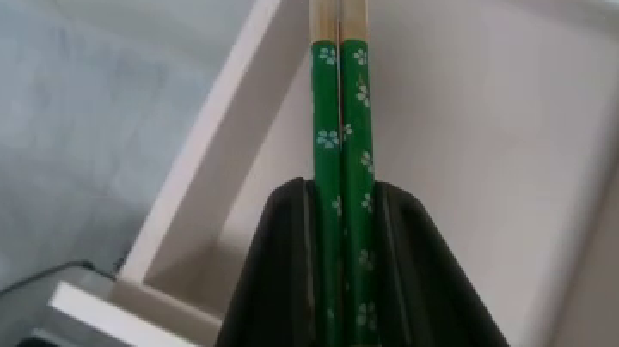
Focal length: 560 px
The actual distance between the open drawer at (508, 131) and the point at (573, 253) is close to 131 mm.
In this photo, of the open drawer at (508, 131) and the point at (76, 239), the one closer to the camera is the open drawer at (508, 131).
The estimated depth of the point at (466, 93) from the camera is 573 mm.
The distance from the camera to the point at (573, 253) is 511 mm.
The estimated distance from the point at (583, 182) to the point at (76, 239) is 789 mm.
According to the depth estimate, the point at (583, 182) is 532 mm from the camera.
